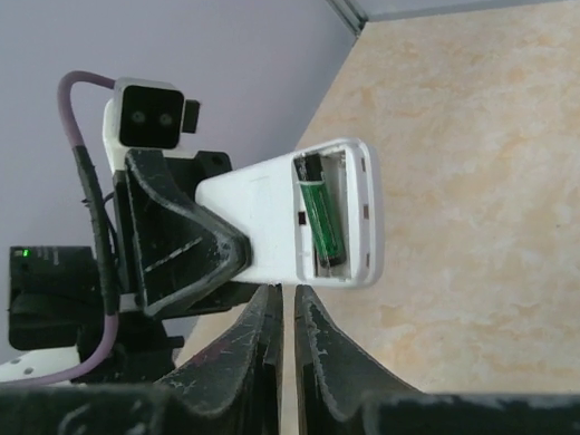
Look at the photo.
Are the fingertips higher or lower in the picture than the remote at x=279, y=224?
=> lower
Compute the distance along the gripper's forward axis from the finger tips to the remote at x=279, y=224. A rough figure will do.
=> 5 centimetres
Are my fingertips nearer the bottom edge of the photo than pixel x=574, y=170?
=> yes
